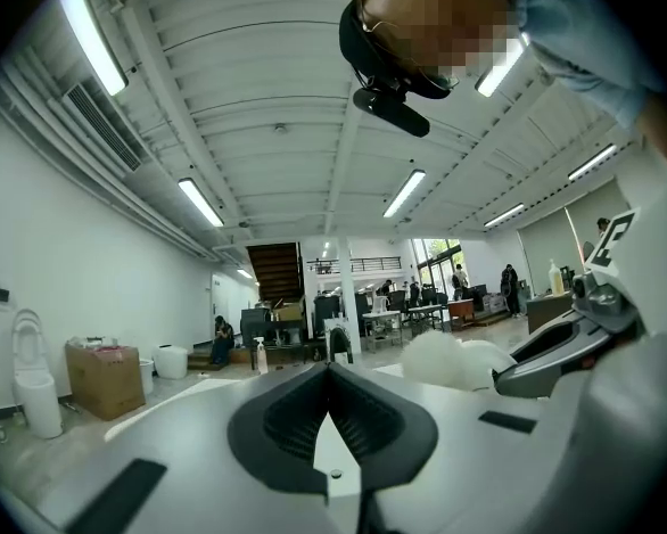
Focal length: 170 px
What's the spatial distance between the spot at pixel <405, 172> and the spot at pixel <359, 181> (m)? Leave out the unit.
0.748
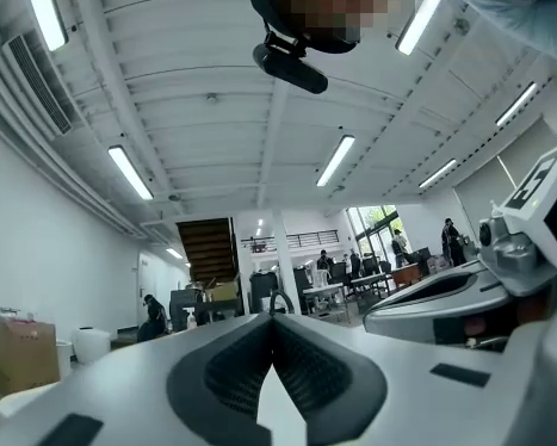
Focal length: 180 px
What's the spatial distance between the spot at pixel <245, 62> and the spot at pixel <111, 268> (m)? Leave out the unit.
4.175
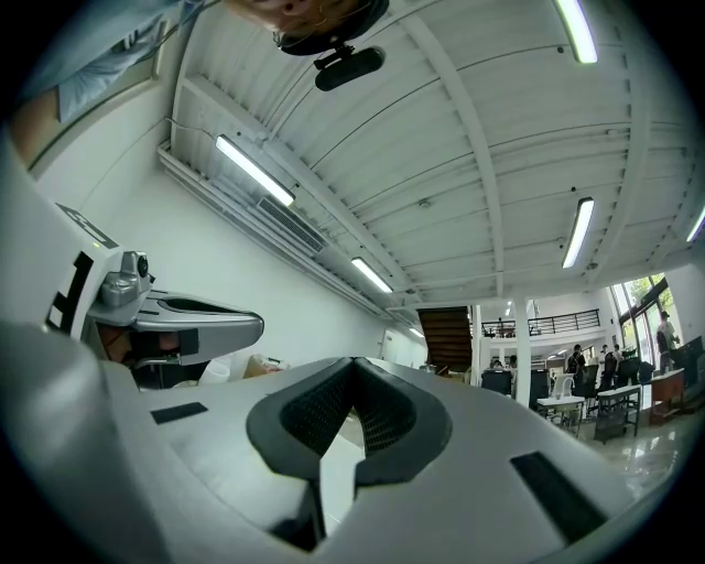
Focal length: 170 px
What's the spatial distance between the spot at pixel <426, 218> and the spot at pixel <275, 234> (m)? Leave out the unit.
2.324
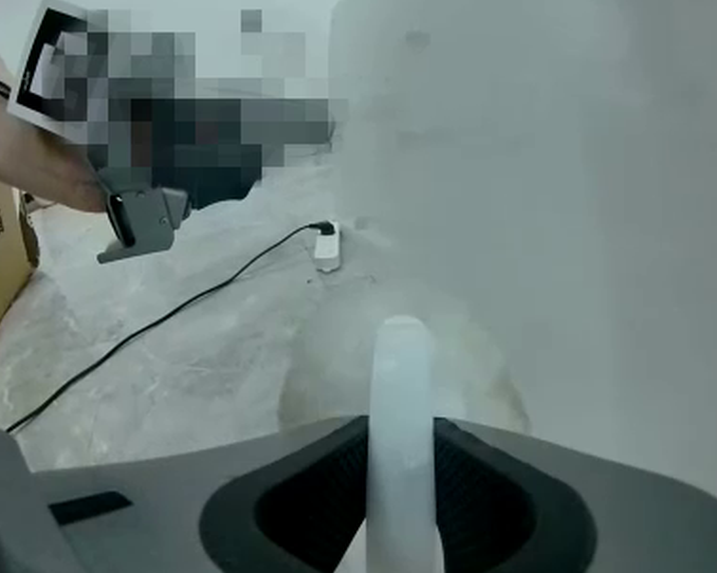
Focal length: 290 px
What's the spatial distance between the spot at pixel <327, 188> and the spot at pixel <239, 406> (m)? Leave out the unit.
1.110
